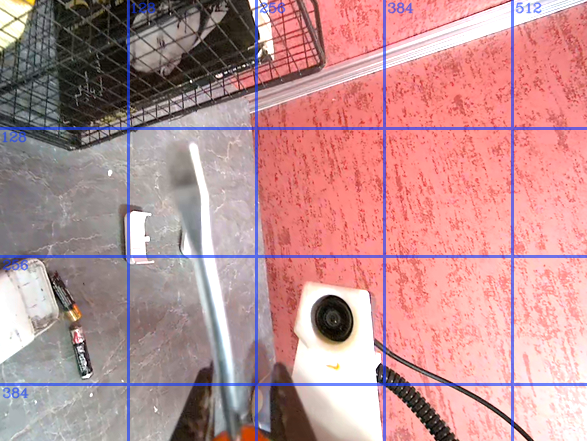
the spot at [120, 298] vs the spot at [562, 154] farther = spot at [562, 154]
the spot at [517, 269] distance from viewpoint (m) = 0.694
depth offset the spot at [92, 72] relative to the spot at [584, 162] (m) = -0.402
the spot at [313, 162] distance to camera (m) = 0.816
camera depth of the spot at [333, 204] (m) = 0.795
